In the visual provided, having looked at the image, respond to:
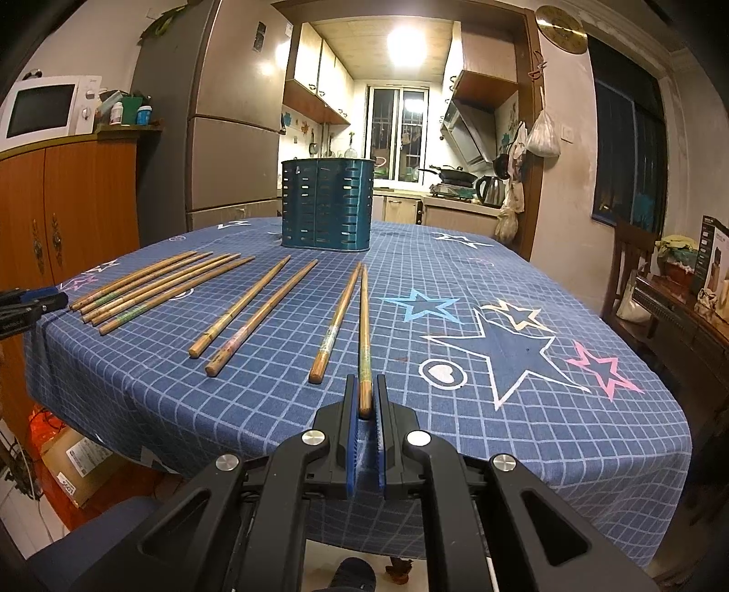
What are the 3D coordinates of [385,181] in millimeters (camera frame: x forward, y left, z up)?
(3241, -282, 1607)

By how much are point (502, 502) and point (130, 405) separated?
17.8 cm

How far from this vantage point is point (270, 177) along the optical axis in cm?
116.7

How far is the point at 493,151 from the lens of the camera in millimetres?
1763

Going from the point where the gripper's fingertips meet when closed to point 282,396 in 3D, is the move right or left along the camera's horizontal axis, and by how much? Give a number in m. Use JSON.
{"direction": "left", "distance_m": 0.040}

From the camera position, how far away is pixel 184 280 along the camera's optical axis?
27.0cm

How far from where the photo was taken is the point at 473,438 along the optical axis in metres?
0.11

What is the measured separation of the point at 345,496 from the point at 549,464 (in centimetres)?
9.1

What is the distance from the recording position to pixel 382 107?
9.427 feet

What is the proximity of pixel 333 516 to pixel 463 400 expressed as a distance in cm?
8.3

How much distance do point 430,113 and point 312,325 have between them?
366.7 centimetres

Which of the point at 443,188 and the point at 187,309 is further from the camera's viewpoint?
the point at 443,188

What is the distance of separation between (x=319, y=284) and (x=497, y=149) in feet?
7.21

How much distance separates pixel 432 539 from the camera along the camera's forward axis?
0.134ft

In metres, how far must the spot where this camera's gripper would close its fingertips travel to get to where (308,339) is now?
0.06

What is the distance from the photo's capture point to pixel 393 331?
0.637 feet

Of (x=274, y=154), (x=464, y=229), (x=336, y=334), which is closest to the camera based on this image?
(x=336, y=334)

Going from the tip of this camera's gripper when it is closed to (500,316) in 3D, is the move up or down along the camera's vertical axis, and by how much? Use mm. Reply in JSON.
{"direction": "up", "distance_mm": 31}

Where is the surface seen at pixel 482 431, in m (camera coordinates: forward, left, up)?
(0.110, -0.054, -0.054)

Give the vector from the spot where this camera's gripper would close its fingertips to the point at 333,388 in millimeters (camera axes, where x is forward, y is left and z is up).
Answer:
(7, 16, -2)

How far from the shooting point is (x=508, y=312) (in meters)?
0.24

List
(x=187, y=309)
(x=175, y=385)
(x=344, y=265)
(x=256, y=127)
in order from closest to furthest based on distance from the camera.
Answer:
(x=175, y=385) → (x=187, y=309) → (x=344, y=265) → (x=256, y=127)

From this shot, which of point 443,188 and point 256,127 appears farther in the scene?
point 443,188

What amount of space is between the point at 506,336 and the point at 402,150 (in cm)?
358.6

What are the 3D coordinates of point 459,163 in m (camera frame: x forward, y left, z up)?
(2.844, -1.128, 1.731)

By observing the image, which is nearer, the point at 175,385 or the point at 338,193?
the point at 175,385

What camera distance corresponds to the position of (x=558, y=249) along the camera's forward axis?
118.4cm
